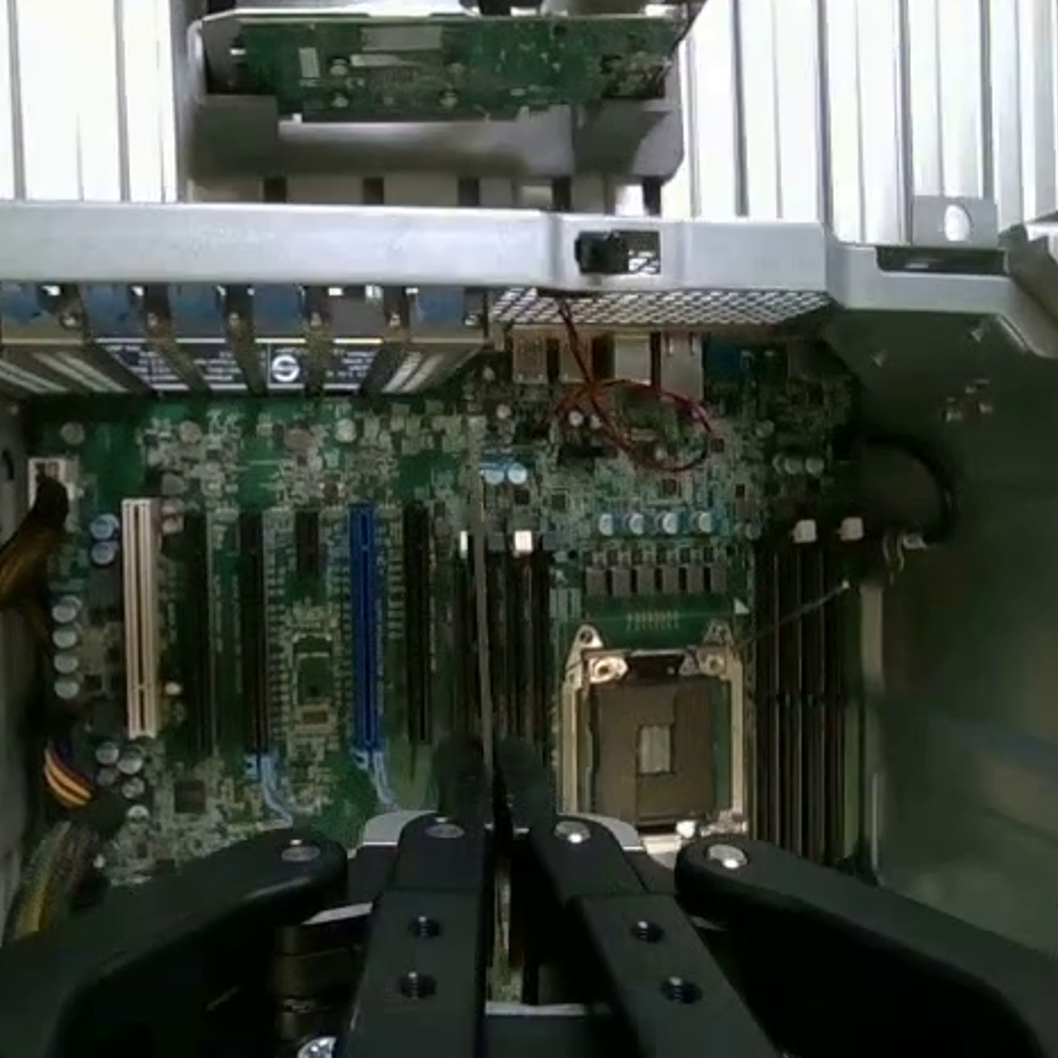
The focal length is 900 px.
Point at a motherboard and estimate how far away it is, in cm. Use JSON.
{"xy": [307, 586], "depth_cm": 34.3}
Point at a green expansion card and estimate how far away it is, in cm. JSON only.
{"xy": [332, 69], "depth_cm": 30.7}
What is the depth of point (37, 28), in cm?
34.4
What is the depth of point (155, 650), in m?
0.324
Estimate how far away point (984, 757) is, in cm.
30.8
